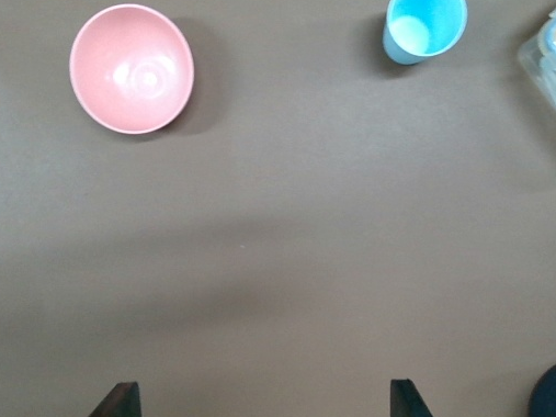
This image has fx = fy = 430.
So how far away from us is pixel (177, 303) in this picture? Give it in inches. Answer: Its depth is about 21.7in.
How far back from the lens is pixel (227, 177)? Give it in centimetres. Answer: Looks like 53.0cm.
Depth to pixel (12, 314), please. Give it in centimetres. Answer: About 56.6cm.
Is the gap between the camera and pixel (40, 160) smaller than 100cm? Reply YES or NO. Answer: YES
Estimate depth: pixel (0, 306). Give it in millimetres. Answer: Around 566mm.
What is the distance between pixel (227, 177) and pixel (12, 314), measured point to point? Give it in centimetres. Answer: About 34.3cm, straight-line.
